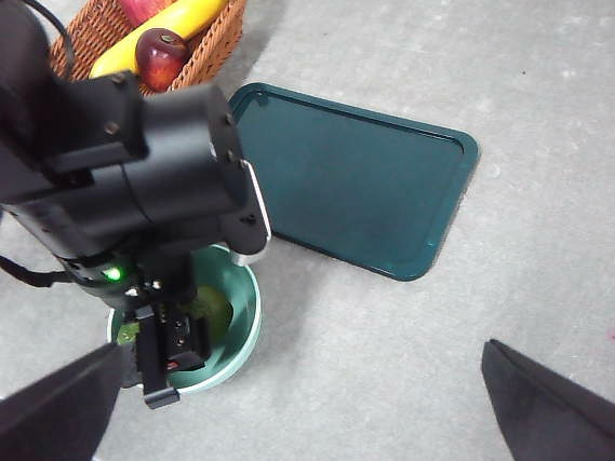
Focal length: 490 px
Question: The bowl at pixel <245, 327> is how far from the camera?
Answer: 15.0 in

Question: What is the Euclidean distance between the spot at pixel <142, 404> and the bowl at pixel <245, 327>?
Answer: 4.3 in

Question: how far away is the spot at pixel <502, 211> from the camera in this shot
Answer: 16.9 in

